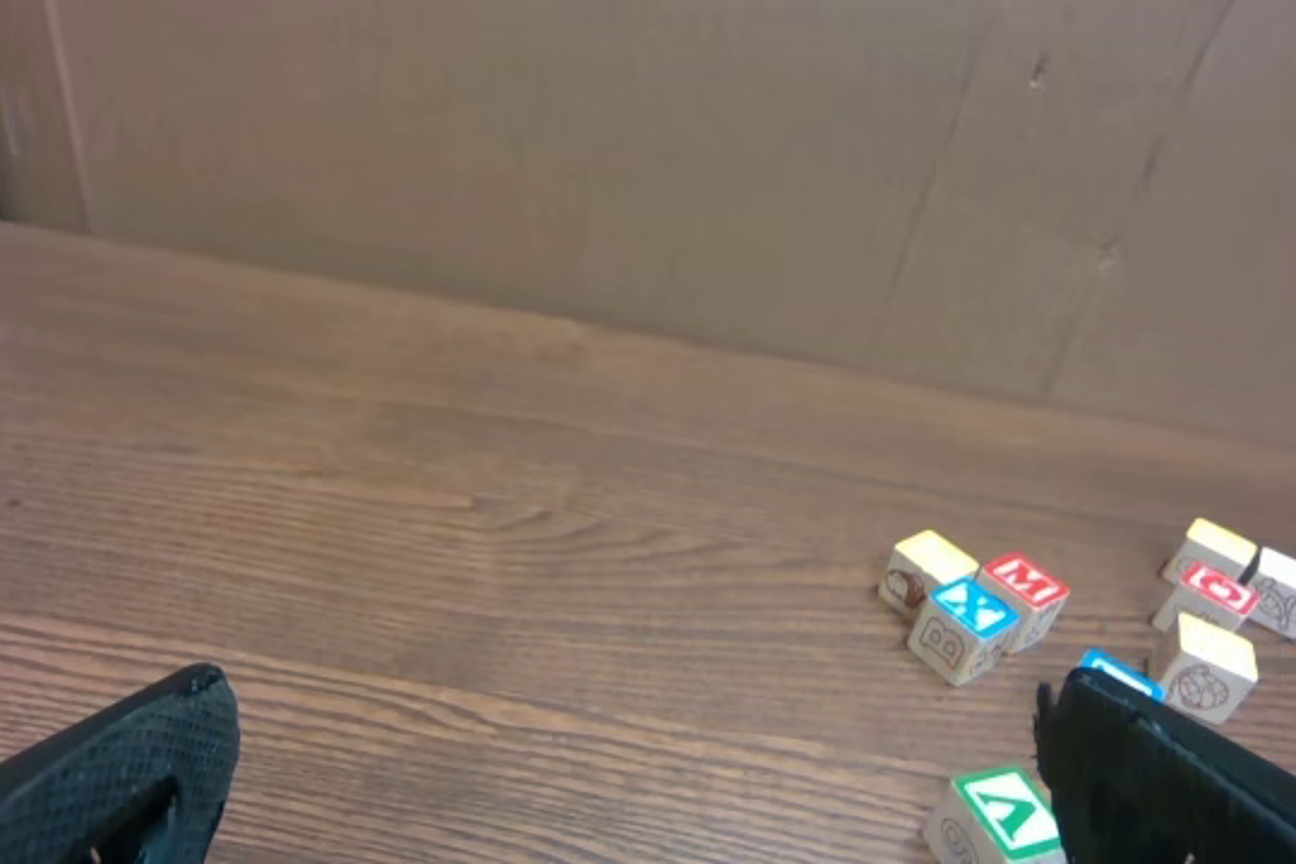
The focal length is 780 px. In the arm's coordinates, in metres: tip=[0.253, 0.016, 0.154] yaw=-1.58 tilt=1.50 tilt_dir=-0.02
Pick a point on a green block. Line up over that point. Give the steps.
Green block: pixel (994, 812)
Spot straight below the gripper: below the image
Gap right in the image ≈ 0.142 m
Gap up in the image ≈ 0.089 m
Image right, in the arm's axes = (cos(yaw), sin(yaw)) = (cos(-1.58), sin(-1.58)) = (-0.009, -1.000)
Image up, in the arm's axes = (-sin(yaw), cos(yaw)) = (1.000, -0.009)
Move = gap right × image right + gap up × image up = 0.142 × (-0.009, -1.000) + 0.089 × (1.000, -0.009) = (0.088, -0.143) m
New position = tip + move = (0.253, 0.016) + (0.088, -0.143) = (0.341, -0.127) m
Length of the move = √(0.088² + (-0.143)²) = 0.168 m
Lined up before the move (within 0.02 m)? 0.168 ≥ 0.02, so no
